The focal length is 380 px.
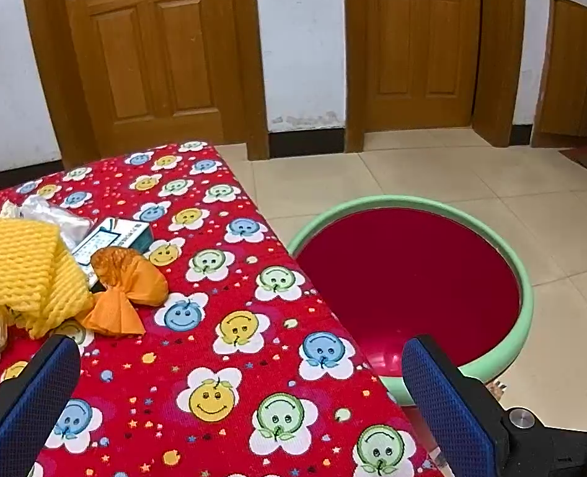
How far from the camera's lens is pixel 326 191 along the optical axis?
4.875 feet

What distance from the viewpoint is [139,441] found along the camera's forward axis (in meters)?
0.176

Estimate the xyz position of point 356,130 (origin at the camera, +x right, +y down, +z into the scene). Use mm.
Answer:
(299, -492, 1707)

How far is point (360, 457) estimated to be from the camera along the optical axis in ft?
0.564

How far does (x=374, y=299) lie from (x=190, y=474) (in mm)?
358

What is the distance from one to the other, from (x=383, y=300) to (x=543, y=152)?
198.5cm

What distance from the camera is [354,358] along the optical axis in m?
0.225

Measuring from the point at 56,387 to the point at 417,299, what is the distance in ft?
1.468

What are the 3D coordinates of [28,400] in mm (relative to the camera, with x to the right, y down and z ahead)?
(-60, 39, 68)

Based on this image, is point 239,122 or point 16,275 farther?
point 239,122

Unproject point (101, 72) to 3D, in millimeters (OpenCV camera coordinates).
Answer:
(-890, -789, 1521)

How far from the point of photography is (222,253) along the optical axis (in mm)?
305

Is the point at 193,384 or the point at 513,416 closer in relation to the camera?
the point at 513,416

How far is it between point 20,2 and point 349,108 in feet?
5.044

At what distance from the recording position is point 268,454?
174 mm

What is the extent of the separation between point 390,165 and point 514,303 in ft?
4.686

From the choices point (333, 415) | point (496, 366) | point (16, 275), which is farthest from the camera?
point (496, 366)

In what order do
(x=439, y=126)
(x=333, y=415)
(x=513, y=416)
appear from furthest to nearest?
(x=439, y=126)
(x=333, y=415)
(x=513, y=416)

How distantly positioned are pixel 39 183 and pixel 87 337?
1.010 ft

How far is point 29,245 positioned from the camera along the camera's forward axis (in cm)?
23.4

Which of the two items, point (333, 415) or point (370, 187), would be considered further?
point (370, 187)

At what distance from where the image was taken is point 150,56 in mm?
1531

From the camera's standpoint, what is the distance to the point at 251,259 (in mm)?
299
